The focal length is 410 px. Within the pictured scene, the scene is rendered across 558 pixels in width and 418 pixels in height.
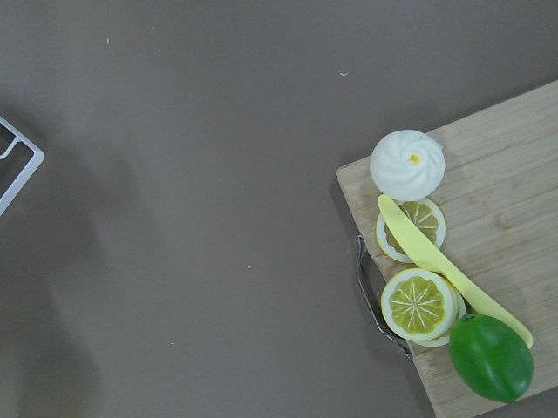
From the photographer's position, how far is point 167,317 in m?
0.380

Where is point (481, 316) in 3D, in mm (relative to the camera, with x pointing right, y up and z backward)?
(156, -81, -312)

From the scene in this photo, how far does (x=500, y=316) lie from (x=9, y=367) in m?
0.453

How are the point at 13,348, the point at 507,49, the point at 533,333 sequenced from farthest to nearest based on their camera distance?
the point at 13,348 → the point at 507,49 → the point at 533,333

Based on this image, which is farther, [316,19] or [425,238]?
[316,19]

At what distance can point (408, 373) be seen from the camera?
359 millimetres

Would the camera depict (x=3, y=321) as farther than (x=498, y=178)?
Yes

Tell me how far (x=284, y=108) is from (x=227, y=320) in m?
0.205

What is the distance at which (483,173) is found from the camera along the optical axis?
1.147ft

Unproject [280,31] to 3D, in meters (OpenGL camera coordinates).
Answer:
(0.001, 0.171, -0.386)

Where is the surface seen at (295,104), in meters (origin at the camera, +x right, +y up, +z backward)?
(0.015, 0.101, -0.381)

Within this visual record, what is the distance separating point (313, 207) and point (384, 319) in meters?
0.115

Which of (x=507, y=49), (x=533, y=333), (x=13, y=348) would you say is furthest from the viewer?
(x=13, y=348)

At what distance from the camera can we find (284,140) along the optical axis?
1.247ft

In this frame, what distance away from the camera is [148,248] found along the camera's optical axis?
15.19 inches

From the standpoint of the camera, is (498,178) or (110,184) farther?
(110,184)

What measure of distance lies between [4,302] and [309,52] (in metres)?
0.383

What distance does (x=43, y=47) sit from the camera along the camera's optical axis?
1.337 ft

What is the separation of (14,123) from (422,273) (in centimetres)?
41.4

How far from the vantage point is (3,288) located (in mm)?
397

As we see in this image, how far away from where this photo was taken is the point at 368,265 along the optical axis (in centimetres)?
36.8

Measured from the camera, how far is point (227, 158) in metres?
0.384

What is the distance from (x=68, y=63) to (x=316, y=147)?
262mm
